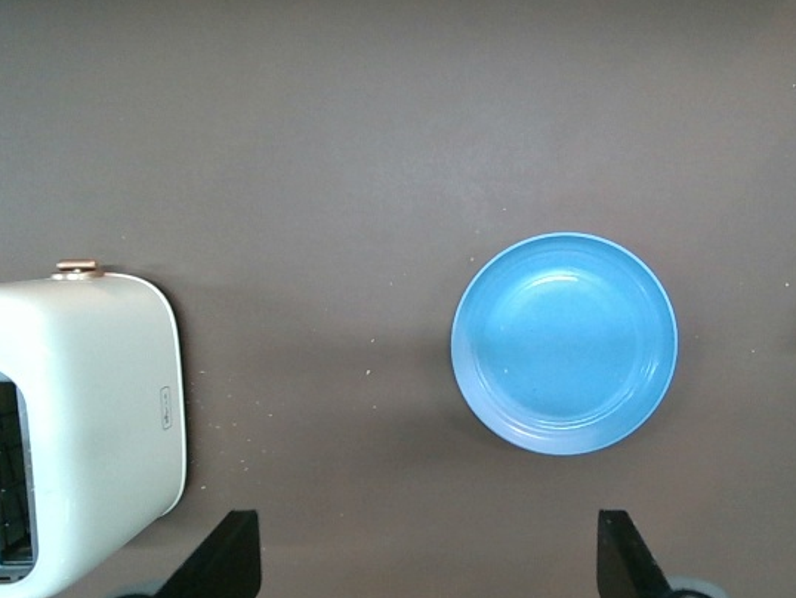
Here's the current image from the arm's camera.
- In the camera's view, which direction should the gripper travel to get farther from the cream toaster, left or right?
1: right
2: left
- 1: right
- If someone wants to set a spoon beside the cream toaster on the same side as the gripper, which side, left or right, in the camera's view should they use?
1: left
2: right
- 2: right
